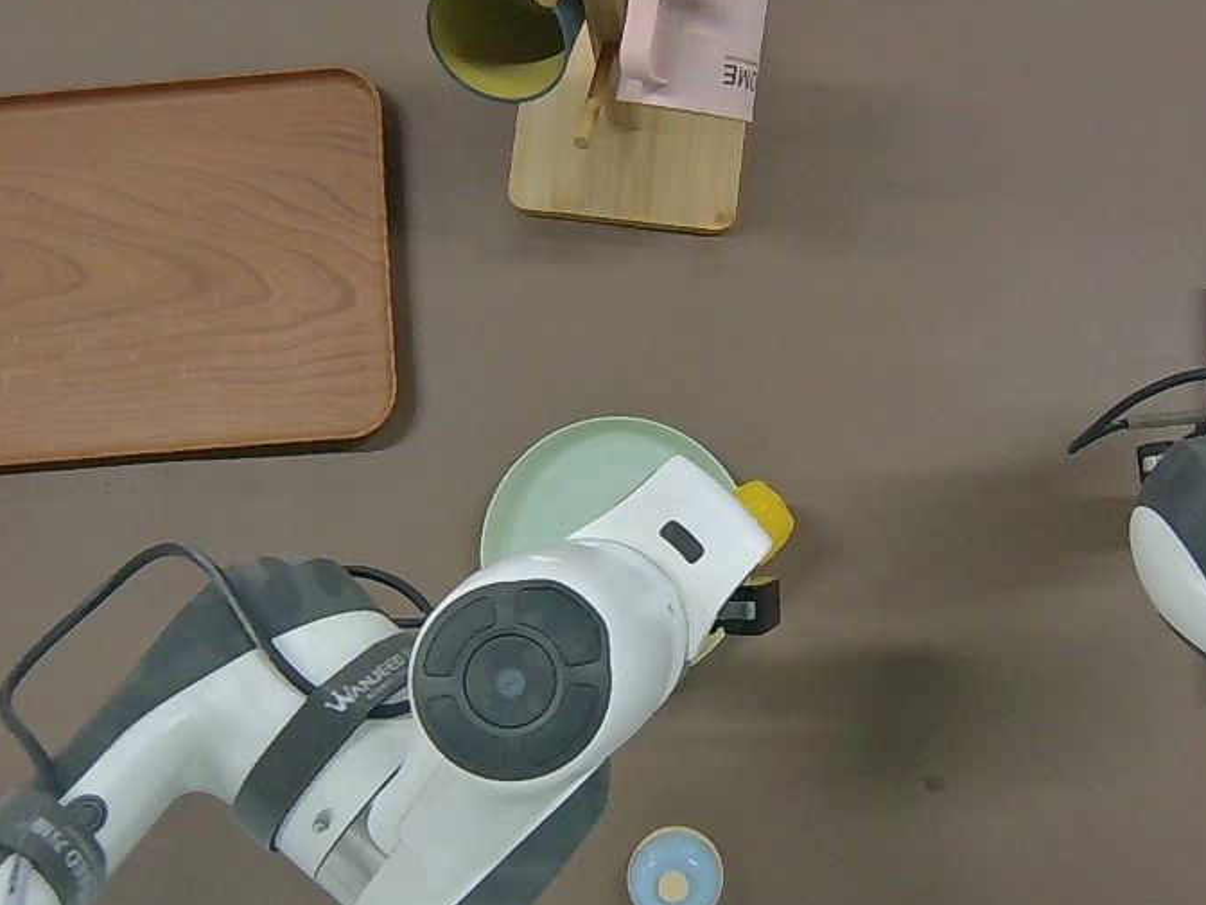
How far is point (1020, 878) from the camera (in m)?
0.834
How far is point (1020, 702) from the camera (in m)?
0.842
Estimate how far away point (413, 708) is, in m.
0.418
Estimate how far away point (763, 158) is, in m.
0.876
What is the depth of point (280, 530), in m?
0.850
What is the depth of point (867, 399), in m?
0.858
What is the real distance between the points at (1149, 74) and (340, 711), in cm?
73.1
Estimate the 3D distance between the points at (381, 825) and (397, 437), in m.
0.445
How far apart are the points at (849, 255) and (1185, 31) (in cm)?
29.4
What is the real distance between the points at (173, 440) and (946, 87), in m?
0.600
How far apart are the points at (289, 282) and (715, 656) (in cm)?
39.5
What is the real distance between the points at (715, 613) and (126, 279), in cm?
54.8
